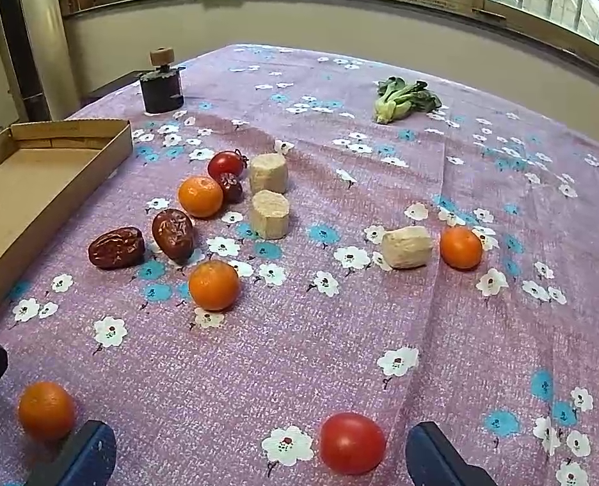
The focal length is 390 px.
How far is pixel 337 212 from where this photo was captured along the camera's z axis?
1.098 feet

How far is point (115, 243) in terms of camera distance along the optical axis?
0.267 metres

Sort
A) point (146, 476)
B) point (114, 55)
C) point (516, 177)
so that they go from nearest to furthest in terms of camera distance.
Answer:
1. point (146, 476)
2. point (516, 177)
3. point (114, 55)

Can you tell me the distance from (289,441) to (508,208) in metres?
0.318

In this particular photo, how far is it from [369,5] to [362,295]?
1315 millimetres

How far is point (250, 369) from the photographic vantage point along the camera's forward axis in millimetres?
215

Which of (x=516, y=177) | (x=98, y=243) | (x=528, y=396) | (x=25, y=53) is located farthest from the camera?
(x=25, y=53)

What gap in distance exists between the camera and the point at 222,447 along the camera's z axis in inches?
6.99

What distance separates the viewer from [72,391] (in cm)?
19.4

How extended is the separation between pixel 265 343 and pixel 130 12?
6.479ft

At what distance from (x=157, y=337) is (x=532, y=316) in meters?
0.264

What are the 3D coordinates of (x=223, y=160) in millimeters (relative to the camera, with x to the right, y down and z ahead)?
(-68, -78, 354)

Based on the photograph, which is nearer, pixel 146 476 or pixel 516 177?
pixel 146 476

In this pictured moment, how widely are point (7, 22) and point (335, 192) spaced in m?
2.021

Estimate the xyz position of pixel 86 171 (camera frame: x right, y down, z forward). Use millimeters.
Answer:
(-198, -76, 332)

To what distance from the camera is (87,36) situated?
68.26 inches

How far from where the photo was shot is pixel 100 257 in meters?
0.265

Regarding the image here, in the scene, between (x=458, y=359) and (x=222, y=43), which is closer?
(x=458, y=359)

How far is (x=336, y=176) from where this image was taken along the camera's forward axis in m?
0.355

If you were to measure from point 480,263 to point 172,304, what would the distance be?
232 millimetres

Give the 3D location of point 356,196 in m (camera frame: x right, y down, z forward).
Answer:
(0.049, -0.041, 0.338)

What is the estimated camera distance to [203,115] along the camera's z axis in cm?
47.9

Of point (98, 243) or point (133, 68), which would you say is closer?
point (98, 243)
